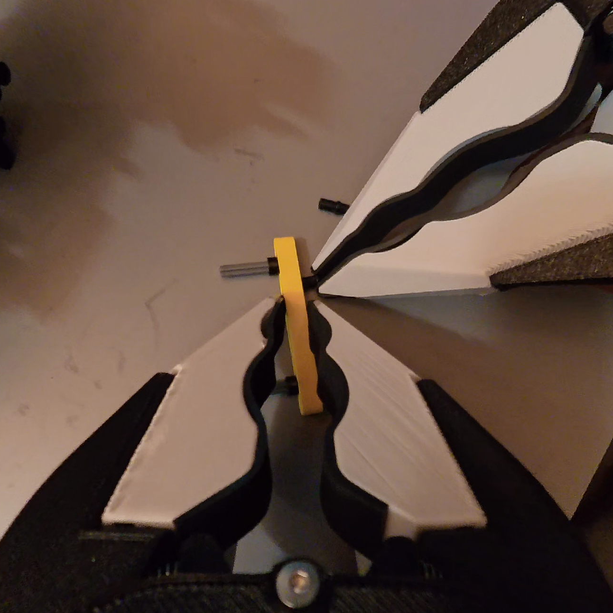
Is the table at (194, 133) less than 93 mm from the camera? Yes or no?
no

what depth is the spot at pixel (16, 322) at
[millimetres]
140 mm

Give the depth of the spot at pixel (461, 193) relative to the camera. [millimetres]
180 mm

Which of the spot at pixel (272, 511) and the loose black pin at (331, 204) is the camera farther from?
the loose black pin at (331, 204)

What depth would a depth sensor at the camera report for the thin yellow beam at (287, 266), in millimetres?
153 mm

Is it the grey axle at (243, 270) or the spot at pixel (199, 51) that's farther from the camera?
the spot at pixel (199, 51)

